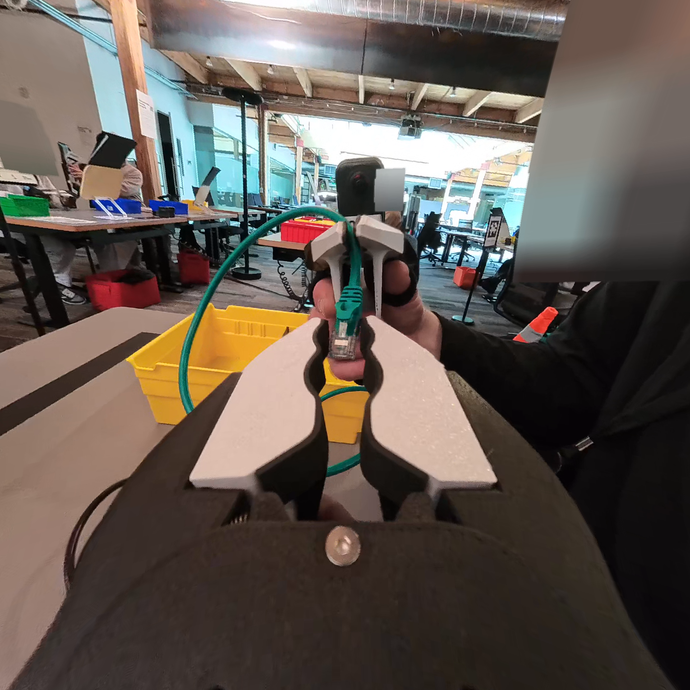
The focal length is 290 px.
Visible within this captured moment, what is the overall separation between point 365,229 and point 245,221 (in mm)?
4008

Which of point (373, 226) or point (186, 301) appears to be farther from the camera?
point (186, 301)

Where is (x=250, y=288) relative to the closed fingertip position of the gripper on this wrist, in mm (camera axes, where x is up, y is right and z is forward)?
(669, -1127, 3313)

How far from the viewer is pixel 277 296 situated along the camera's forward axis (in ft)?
10.754

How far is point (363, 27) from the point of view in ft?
10.240

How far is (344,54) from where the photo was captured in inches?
129.23

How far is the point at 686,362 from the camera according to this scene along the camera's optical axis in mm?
220

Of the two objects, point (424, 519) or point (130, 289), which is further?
point (130, 289)

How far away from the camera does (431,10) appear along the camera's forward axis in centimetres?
267.5

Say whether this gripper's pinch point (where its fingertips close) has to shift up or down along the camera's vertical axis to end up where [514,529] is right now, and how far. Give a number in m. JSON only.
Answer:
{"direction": "down", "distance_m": 0.046}

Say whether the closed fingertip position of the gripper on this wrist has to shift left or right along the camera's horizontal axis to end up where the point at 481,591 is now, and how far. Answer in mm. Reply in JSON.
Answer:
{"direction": "right", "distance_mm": 20}

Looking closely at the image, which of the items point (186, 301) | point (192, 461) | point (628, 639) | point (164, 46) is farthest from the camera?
point (164, 46)

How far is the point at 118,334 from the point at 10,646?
51.1 cm

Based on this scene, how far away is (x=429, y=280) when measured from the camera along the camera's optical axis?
4.853m

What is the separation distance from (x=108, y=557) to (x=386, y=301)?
0.201 m

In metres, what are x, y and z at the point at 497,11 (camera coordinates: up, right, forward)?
(3.035, 1.391, 2.633)

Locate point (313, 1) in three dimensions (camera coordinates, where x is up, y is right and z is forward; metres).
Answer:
(3.191, -0.289, 2.690)

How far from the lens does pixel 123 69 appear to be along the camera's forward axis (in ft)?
10.586

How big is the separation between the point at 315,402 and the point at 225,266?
0.564 feet

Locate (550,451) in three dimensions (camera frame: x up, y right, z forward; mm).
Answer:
(-111, 215, 302)

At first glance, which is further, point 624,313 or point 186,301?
point 186,301

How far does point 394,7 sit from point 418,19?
25.1 cm

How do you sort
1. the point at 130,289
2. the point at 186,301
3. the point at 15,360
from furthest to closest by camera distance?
the point at 186,301
the point at 130,289
the point at 15,360

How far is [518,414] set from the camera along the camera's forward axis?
31.7 centimetres

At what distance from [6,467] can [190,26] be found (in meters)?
4.971

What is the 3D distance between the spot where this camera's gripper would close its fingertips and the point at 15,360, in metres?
0.633

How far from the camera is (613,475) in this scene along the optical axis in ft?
0.825
